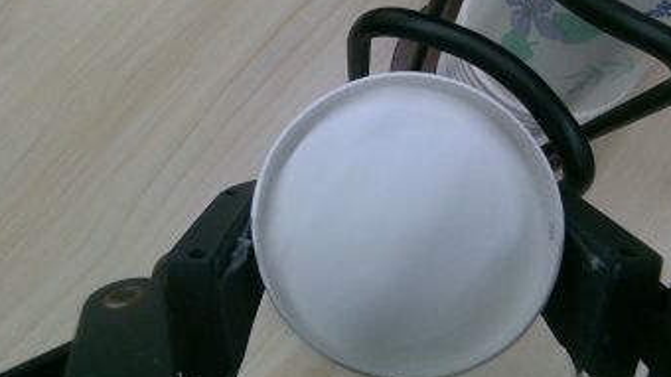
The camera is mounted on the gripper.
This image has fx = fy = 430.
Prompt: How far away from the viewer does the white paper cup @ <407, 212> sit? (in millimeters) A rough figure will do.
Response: About 74 mm.

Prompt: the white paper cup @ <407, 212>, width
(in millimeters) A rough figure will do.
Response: 53 mm or so.

